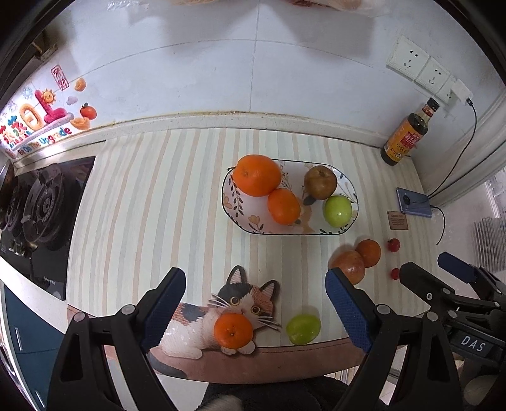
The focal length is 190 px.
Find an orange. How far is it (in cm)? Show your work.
Location: (255, 174)
Opposite edges: (237, 162), (275, 188)
Apparent span = sqrt((275 - 237)**2 + (188 - 162)**2) = 46 px
Actual span ~ 7.9 cm
Depth = focal length * actual span / apparent span = 190 * 7.9 / 46 = 32.6 cm
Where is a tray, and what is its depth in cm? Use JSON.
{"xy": [248, 211], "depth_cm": 36.3}
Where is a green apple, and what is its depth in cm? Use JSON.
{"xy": [338, 206], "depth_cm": 32.7}
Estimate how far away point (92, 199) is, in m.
0.354
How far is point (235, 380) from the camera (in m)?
0.255
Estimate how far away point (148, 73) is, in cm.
27.6
